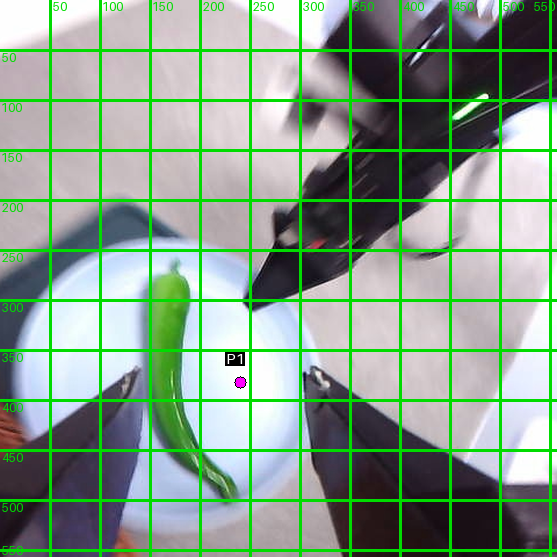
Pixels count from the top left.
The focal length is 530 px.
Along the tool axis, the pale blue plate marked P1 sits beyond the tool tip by 265 mm.
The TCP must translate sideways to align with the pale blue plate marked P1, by 13 mm right.
